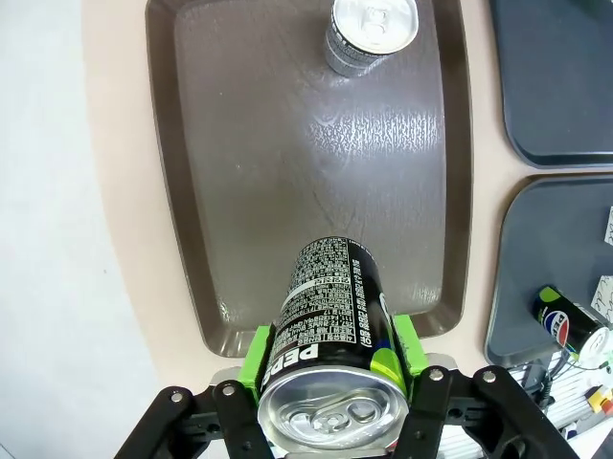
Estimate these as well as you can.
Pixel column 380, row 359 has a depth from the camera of 104 millimetres.
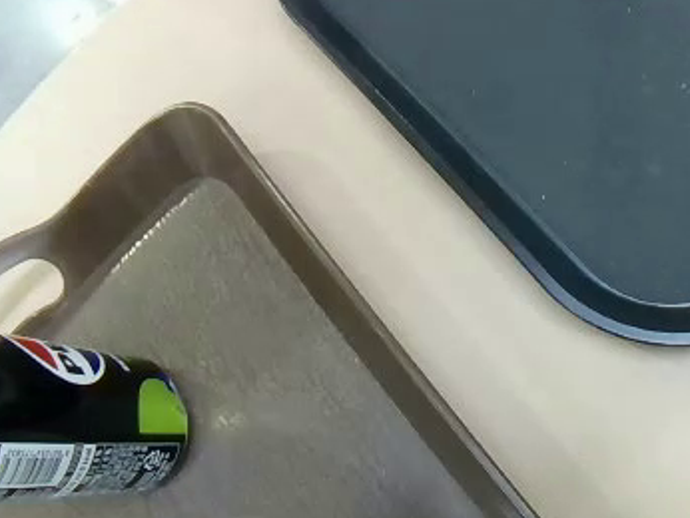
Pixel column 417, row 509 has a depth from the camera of 236 millimetres.
